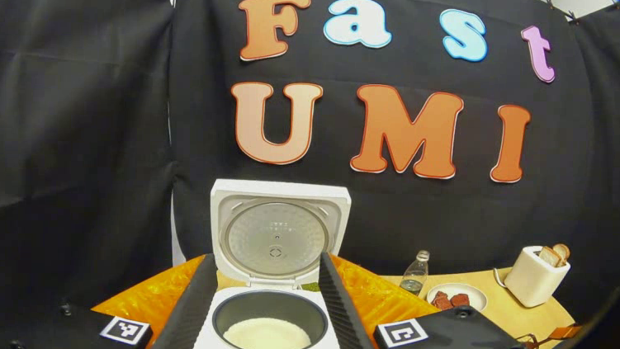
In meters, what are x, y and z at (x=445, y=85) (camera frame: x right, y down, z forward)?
(0.474, -0.324, 0.769)

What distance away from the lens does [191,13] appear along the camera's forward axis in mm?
848

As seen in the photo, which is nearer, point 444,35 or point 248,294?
point 248,294

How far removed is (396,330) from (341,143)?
0.81 meters

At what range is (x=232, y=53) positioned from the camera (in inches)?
34.02

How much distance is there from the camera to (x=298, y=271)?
48.6 centimetres

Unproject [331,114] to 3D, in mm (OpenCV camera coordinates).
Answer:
(74, -223, 847)

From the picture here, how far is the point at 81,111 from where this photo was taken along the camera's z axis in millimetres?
511

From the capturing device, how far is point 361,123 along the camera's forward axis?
838mm

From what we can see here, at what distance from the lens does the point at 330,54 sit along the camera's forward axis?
0.82 meters

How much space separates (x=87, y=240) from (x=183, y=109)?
2.202ft

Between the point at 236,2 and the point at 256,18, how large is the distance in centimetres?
14.0

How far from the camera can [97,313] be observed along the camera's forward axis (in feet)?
0.19

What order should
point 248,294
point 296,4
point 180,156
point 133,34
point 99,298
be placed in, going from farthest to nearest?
point 180,156
point 296,4
point 133,34
point 99,298
point 248,294

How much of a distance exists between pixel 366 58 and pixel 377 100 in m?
0.17

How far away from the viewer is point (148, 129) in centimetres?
82.3

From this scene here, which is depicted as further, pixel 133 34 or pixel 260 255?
pixel 133 34

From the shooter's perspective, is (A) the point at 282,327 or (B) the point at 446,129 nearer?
(A) the point at 282,327

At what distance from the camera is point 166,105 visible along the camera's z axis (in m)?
0.92

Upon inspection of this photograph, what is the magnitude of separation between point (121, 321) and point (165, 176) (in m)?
1.03

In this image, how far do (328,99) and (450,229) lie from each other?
26.50 inches

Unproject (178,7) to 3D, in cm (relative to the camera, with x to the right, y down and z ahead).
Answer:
(-56.0, -85.0, 84.5)

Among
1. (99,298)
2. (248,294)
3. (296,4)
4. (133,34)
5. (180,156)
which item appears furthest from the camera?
(180,156)
